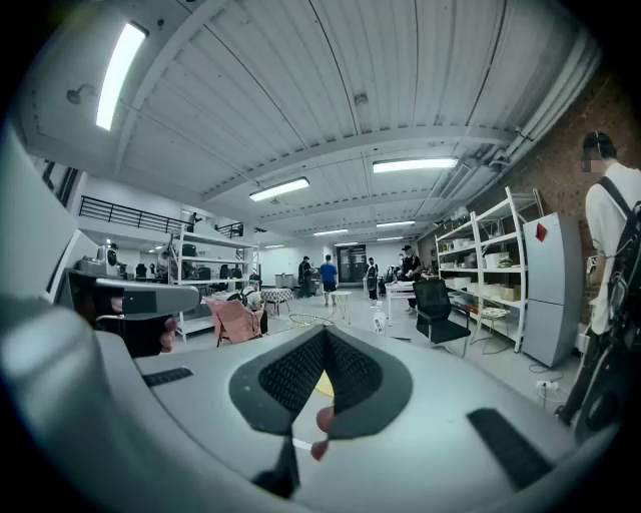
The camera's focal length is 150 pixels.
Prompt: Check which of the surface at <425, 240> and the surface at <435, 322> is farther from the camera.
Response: the surface at <425, 240>

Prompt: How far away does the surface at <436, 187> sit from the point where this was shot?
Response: 282 centimetres

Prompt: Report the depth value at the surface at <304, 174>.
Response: 263 centimetres

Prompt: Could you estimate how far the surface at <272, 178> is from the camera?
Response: 260 centimetres

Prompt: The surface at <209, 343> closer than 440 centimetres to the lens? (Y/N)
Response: Y

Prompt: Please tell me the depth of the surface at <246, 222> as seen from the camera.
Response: 426 centimetres

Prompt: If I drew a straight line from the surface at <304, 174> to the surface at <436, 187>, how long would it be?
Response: 292 centimetres

